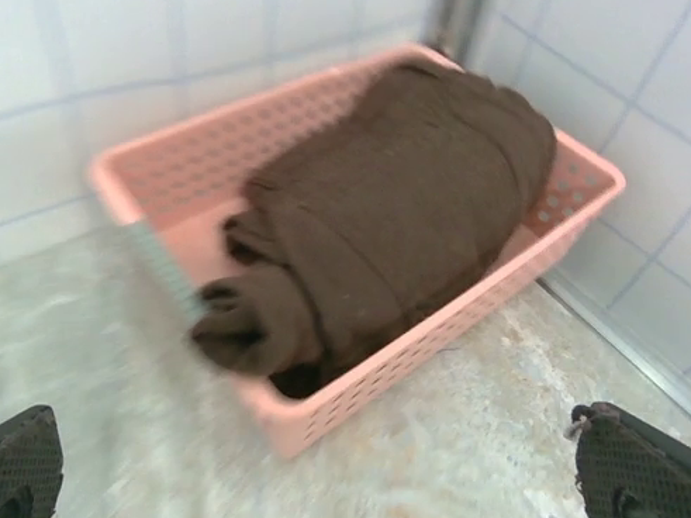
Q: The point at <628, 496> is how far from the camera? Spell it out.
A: Three inches.
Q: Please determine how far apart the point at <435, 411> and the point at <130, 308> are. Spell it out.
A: Eight inches.
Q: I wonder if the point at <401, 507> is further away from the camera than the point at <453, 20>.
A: Nope.
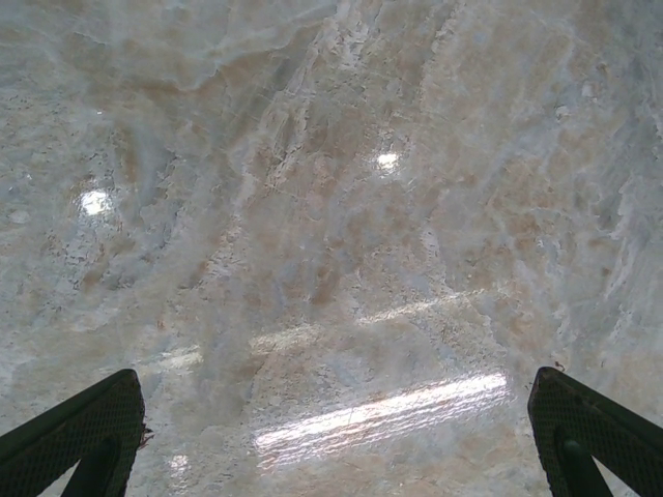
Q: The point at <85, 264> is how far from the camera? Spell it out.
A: Six inches.
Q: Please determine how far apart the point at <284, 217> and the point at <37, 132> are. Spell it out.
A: Four inches.
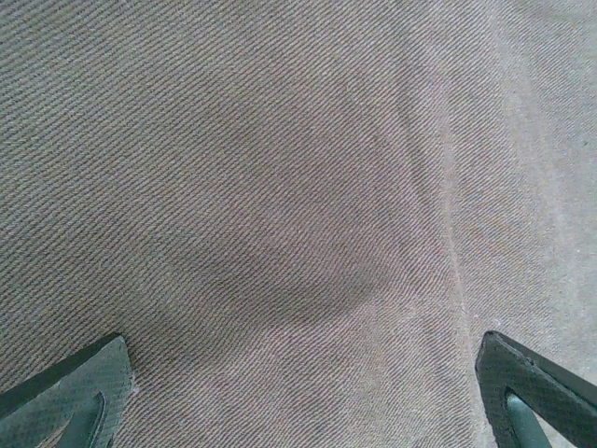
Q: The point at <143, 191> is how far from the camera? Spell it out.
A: Four inches.
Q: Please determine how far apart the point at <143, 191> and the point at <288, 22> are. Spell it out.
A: Three inches.
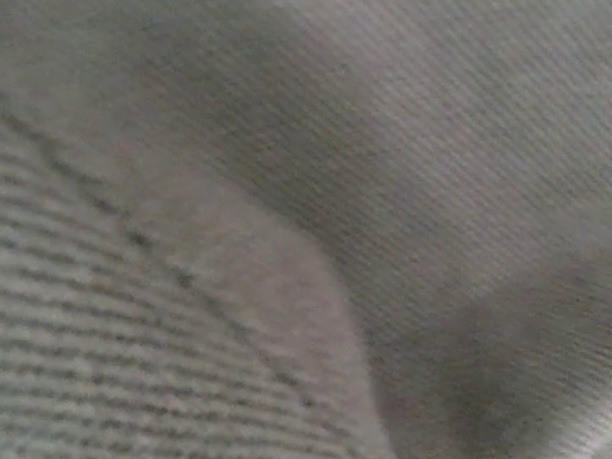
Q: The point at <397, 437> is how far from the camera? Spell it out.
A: Four inches.
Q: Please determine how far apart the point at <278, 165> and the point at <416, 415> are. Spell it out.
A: Two inches.
